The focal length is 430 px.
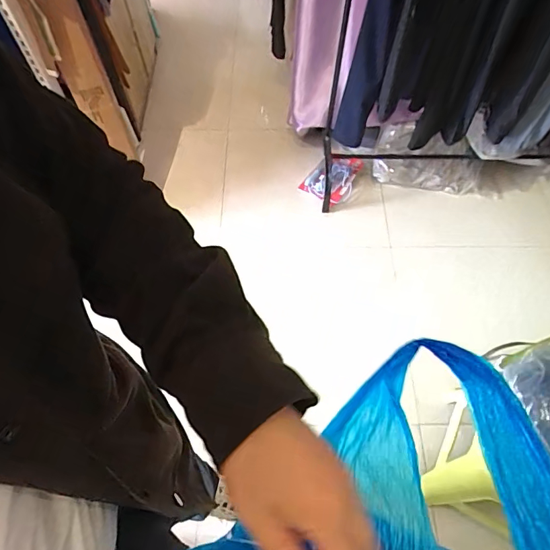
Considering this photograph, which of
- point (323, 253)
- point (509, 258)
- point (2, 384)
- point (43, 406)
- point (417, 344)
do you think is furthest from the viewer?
point (323, 253)

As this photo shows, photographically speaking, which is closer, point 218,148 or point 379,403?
point 379,403

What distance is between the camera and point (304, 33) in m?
1.56

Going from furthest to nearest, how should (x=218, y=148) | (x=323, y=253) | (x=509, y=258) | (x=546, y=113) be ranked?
(x=218, y=148), (x=323, y=253), (x=509, y=258), (x=546, y=113)

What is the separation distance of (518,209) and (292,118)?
845mm

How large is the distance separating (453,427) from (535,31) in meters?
1.01

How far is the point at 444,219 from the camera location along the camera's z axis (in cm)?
155.5

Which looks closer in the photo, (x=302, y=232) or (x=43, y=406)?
(x=43, y=406)

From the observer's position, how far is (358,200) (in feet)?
5.06

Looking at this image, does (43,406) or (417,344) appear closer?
(43,406)

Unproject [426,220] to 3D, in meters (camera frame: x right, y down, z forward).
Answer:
(0.563, -0.201, 1.589)

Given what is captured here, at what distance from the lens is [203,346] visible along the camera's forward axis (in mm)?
266

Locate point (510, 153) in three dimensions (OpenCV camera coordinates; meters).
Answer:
(0.697, -0.359, 1.268)

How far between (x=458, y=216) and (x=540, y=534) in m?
1.46

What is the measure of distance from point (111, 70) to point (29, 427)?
1.66m

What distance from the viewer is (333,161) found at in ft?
5.06

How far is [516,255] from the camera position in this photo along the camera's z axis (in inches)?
55.11

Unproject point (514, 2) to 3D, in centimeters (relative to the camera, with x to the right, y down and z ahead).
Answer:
(55.9, -63.7, 100.9)

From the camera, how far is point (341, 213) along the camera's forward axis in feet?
5.00

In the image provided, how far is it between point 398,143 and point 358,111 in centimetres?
20.6

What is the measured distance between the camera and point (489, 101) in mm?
1252

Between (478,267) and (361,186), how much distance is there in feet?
1.63

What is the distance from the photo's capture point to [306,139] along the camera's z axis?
5.538 feet
